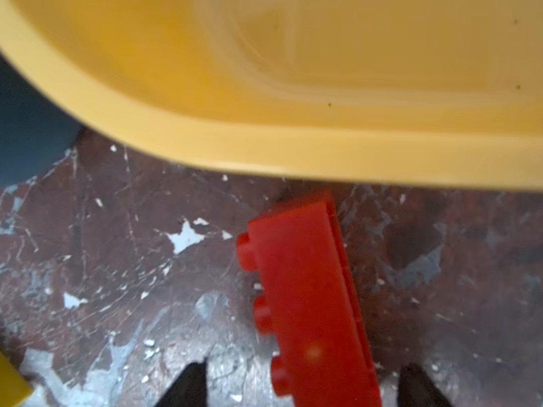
### Camera-to-point (179, 198) range? In cm, please. Leave out the unit.
11.8

### Along the viewing direction, how far away is point (56, 403)? In cm, please. Leave out the unit.
13.9

### Length of the straight line joining point (424, 320) and point (43, 164)? In cm, please. Leave out the unit.
12.7

### Judging from the image, how far is point (510, 266) from point (64, 244)? In cm, please. Leave out the unit.
15.0

### Which is farther away in this picture, point (435, 197) or point (64, 244)?
point (64, 244)

### How far is point (510, 266) from where the picture was taken? In cm, please. Leave out the unit.
9.8

